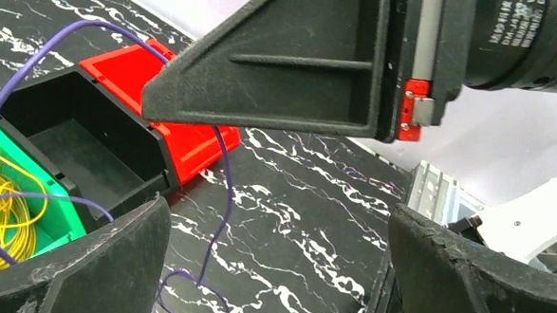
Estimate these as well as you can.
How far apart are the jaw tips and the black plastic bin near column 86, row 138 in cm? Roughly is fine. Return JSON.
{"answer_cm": 43}

